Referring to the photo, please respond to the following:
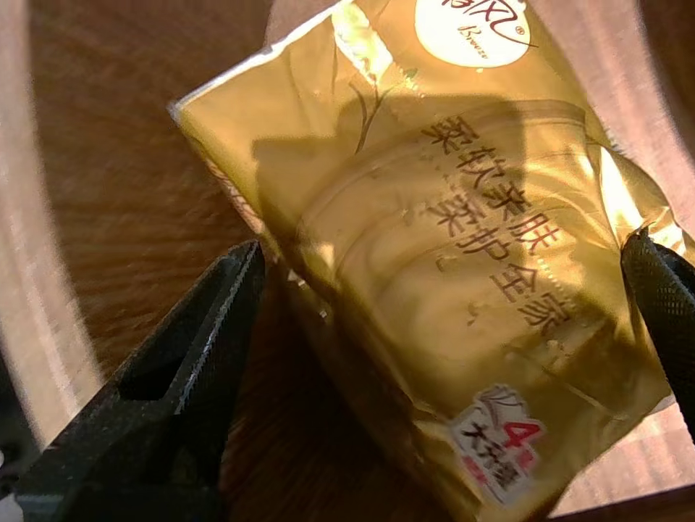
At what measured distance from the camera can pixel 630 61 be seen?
14.6 cm

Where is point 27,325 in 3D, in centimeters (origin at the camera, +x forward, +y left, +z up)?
(11.0, 7.1, -1.4)

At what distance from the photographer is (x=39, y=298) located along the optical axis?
11.0 centimetres

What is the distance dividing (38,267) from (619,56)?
180 mm

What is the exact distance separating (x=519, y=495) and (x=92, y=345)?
0.342 ft

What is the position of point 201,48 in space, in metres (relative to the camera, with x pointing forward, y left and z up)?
(0.159, 0.048, 0.071)

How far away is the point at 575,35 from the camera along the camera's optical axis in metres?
0.150

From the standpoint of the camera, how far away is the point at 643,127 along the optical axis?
145mm

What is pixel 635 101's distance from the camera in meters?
0.146

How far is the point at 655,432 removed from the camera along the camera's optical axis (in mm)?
156

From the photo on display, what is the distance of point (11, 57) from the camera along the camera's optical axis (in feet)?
0.357

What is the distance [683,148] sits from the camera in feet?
0.466

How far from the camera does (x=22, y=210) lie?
0.110 meters

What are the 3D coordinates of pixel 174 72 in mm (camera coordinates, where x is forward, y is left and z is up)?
(149, 54, 59)
